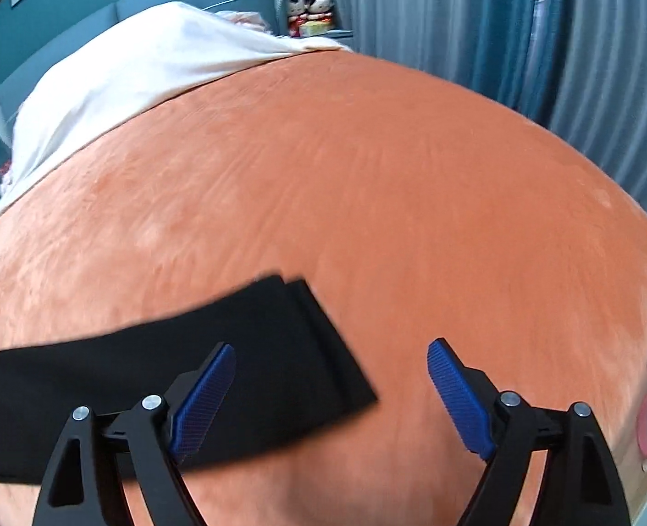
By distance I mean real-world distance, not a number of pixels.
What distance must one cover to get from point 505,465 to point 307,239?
23.3cm

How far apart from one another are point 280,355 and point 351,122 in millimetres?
371

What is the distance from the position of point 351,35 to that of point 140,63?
124.6 cm

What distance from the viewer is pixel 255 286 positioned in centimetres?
21.9

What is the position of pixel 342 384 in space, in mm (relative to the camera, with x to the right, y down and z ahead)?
(12, 76, 167)

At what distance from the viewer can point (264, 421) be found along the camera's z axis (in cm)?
15.3

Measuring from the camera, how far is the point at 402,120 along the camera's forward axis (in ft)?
1.327

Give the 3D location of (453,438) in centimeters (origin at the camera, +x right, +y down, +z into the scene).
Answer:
(8.2, 11.1, 14.0)

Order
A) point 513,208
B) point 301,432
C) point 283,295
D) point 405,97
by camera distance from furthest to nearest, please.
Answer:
point 405,97, point 513,208, point 283,295, point 301,432

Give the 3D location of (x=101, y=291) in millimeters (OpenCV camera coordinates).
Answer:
(-246, 31, 241)

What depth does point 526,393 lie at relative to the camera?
148mm

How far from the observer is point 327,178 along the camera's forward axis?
31.4 centimetres

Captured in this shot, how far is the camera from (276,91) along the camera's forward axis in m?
0.543

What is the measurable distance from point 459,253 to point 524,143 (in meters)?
0.327

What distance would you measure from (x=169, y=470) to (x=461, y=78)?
1354 mm

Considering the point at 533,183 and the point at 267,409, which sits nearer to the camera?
the point at 267,409

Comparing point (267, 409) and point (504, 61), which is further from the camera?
point (504, 61)

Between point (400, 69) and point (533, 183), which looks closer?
point (533, 183)

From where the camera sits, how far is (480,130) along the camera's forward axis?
38.3cm

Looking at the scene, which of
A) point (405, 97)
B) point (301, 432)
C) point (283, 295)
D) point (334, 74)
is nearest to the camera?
point (301, 432)

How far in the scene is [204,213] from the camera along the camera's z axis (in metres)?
0.297

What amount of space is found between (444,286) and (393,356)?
74 mm

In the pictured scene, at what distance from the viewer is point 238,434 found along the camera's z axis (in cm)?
14.7
